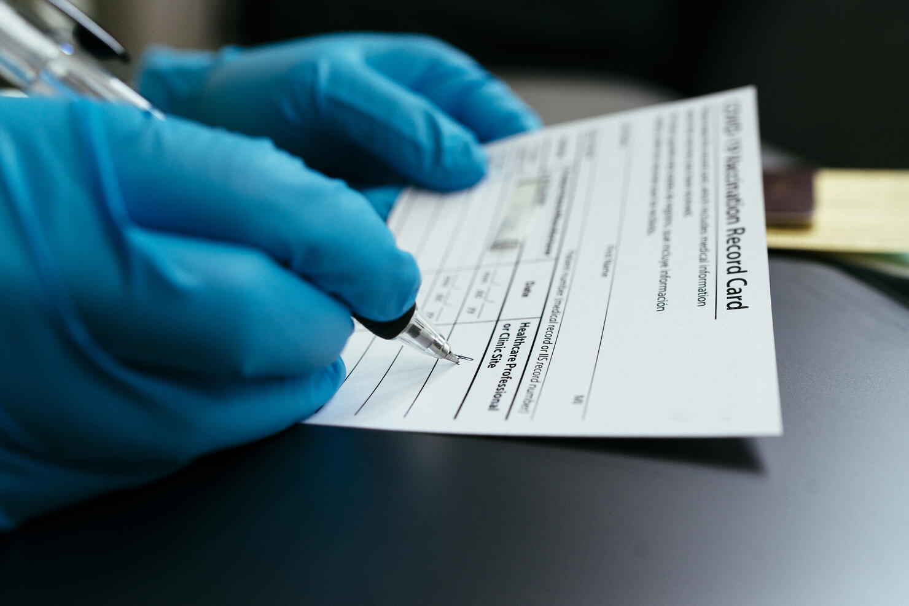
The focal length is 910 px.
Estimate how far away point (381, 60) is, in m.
0.219
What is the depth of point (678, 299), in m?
0.144
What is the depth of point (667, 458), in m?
0.130
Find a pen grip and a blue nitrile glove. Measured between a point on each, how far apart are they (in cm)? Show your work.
Pen grip: pixel (387, 325), depth ~ 14.2 cm
Blue nitrile glove: pixel (348, 104), depth ~ 19.7 cm
Gap across the image ~ 4.8 cm
Depth gap = 19.7 - 14.2 = 5.5 cm
Straight-line distance = sqrt(gap across the image**2 + depth gap**2) = sqrt(4.8**2 + 5.5**2) = 7.3 cm
